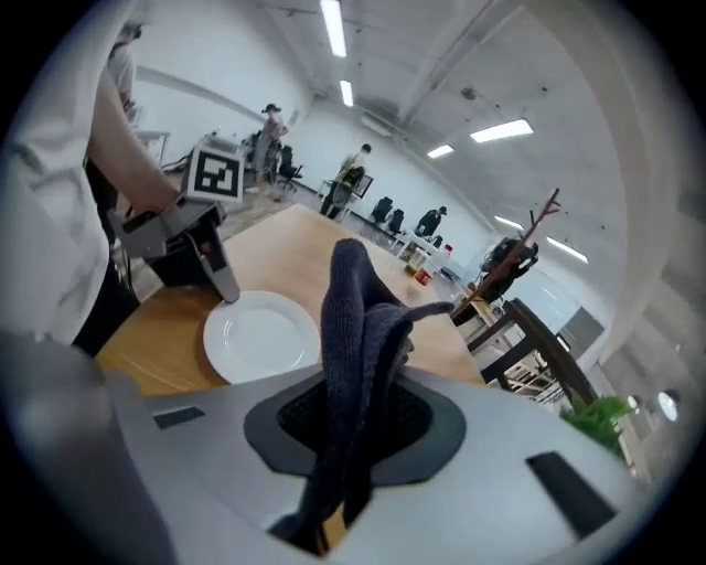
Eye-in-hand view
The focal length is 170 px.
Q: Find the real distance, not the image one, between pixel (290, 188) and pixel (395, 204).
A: 3.35 metres
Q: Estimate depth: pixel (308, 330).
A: 0.25 metres
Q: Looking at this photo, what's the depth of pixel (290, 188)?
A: 4.31 metres
